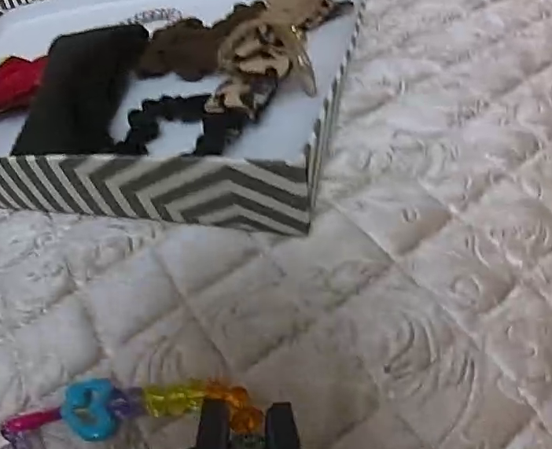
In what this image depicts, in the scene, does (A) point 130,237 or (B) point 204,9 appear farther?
(B) point 204,9

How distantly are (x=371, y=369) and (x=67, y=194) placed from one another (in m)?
0.134

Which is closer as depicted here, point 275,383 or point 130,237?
point 275,383

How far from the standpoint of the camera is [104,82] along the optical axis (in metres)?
0.217

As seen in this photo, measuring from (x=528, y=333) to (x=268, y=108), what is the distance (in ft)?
0.477

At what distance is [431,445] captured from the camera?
0.390ft

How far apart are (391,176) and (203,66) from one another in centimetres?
11.6

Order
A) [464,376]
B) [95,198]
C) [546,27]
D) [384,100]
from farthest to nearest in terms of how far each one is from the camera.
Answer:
[546,27], [384,100], [95,198], [464,376]

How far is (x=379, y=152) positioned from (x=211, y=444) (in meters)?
0.143

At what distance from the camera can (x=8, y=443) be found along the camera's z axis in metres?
0.131

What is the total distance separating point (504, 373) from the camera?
0.129 metres

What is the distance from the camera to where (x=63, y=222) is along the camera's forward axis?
0.198 m

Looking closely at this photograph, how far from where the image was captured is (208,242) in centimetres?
17.7

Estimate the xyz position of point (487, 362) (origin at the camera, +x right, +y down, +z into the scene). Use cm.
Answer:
(6.5, 4.0, 13.2)

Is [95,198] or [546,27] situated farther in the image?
[546,27]

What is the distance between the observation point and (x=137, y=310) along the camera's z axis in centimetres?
16.2

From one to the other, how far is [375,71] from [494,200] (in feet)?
0.325

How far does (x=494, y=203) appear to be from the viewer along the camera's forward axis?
0.563 feet

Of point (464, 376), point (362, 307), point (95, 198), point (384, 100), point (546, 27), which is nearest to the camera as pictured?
point (464, 376)

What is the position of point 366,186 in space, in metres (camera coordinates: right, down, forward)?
(0.035, -0.015, 0.186)

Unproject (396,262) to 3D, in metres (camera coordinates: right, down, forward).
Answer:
(0.041, 0.012, 0.161)

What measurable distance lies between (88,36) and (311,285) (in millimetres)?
178

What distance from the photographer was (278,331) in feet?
0.491
